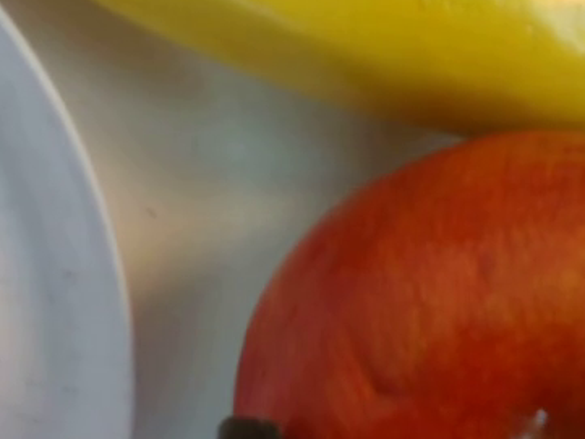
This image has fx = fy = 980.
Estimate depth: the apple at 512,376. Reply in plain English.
I'd estimate 10.5 cm.
